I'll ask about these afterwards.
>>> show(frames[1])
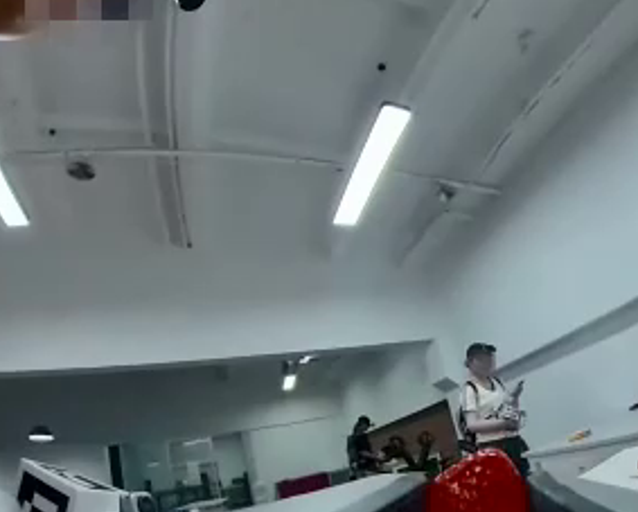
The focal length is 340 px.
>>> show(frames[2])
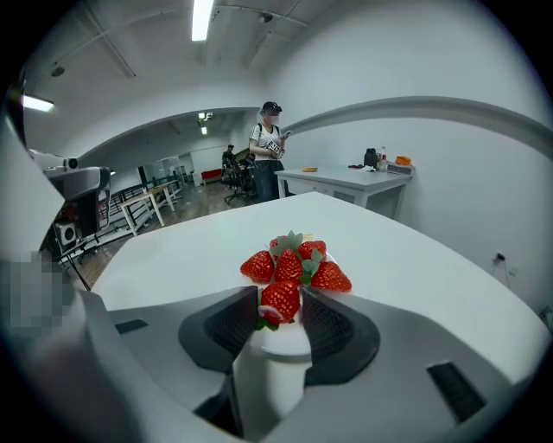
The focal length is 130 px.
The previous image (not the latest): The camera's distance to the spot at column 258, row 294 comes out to 13 feet.
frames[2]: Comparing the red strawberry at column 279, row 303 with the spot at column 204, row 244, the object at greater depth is the spot at column 204, row 244.
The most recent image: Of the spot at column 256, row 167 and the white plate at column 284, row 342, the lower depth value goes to the white plate at column 284, row 342.
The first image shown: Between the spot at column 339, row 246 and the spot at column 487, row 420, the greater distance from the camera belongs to the spot at column 339, row 246.
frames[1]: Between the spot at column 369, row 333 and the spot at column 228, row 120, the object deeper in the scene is the spot at column 369, row 333.
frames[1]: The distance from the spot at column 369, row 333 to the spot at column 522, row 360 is 6 feet.
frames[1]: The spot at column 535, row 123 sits 8 feet from the camera.
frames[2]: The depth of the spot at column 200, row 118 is 12 feet.
